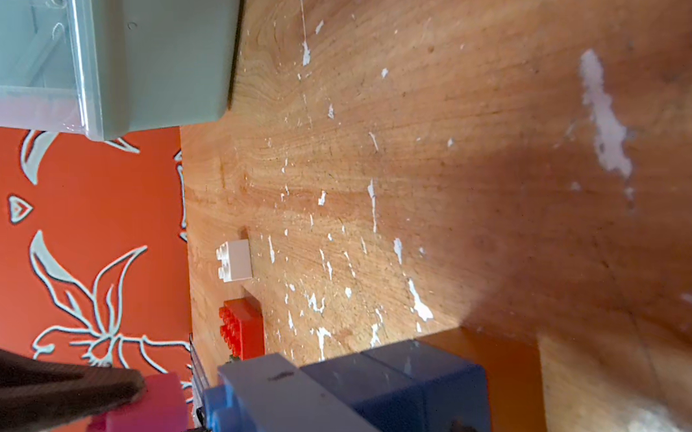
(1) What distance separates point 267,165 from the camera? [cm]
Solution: 32 cm
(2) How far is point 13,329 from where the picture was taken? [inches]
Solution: 27 in
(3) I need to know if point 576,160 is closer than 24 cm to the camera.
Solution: yes
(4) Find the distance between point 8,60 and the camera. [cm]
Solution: 30 cm
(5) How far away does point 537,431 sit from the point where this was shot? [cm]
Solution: 12 cm
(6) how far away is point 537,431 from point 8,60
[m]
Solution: 0.38 m
